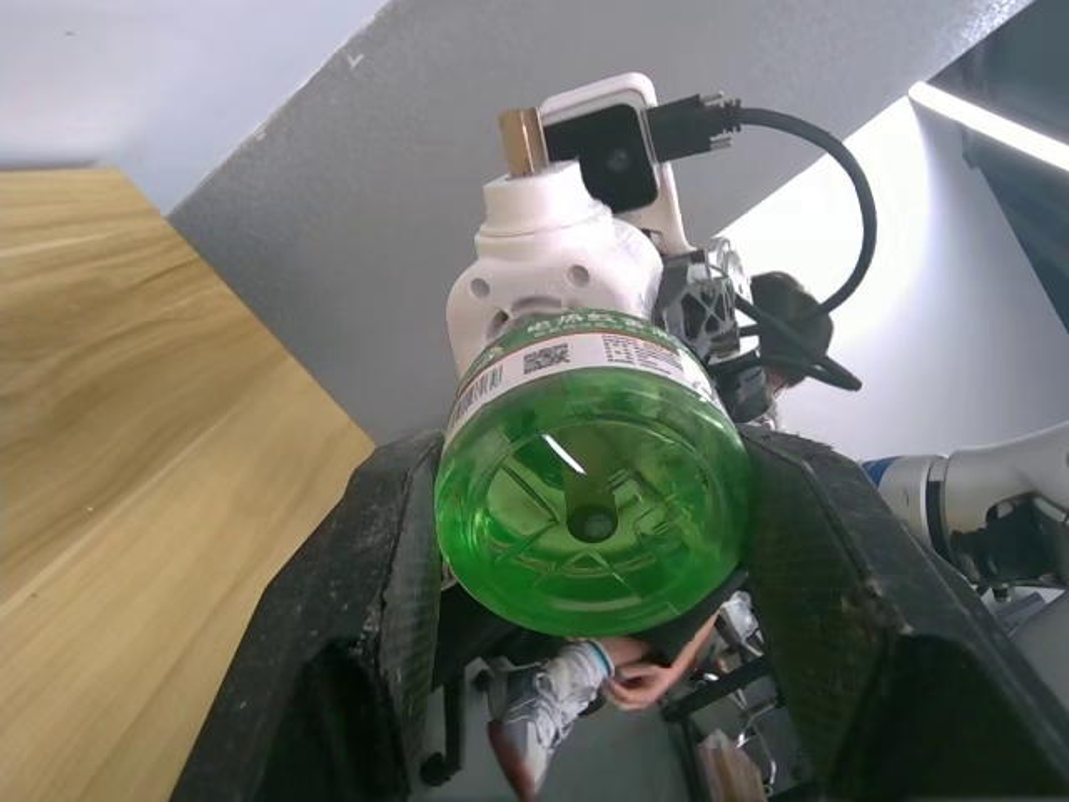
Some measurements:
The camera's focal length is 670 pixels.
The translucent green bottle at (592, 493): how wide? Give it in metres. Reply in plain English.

Measured across, the translucent green bottle at (592, 493) comes to 0.041 m.

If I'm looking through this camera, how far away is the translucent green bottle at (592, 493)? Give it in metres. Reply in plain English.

The image puts the translucent green bottle at (592, 493) at a depth of 0.091 m.

